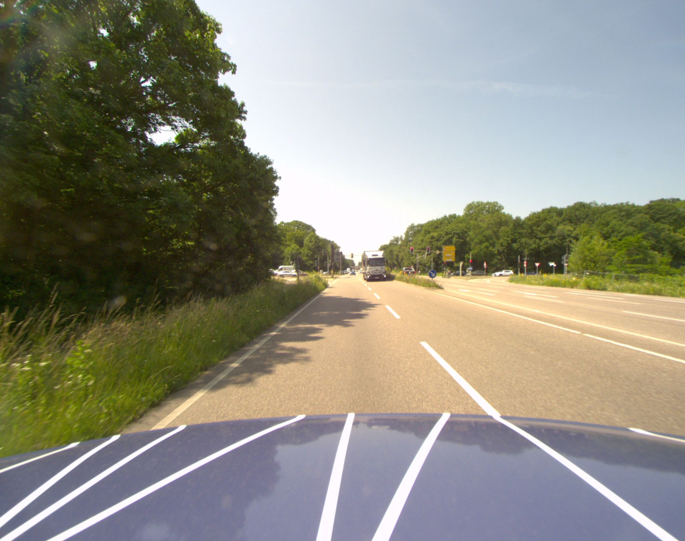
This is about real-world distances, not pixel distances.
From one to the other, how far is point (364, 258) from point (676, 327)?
29975mm

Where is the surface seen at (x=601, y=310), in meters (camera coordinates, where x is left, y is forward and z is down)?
(-10.42, 10.93, 1.62)

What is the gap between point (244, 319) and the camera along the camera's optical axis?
794 centimetres

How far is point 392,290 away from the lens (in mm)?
20960

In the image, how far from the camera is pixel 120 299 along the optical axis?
1236 centimetres

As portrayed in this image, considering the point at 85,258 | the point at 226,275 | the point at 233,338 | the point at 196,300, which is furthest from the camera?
the point at 226,275

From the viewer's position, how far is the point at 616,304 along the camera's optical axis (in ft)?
43.9

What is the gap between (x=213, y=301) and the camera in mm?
18265

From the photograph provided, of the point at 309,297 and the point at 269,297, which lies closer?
the point at 269,297

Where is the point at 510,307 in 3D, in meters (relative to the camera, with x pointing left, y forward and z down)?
(-6.84, 11.17, 1.51)

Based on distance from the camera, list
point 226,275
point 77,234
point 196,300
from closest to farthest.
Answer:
point 77,234
point 196,300
point 226,275

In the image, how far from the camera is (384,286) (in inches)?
1004

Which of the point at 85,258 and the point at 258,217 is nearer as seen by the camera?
the point at 258,217

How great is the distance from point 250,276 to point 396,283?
14553 millimetres

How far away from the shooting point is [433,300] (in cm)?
1401

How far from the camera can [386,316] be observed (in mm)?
9937

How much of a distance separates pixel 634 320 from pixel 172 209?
14.8 metres

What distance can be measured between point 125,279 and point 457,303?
625 inches

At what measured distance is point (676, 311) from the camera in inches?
437

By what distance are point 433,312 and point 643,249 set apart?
55.1 metres

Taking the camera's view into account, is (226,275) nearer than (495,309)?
No

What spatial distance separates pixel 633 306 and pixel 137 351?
18.6 metres

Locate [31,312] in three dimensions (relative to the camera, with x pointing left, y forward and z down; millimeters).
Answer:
(10921, 10255, 1458)
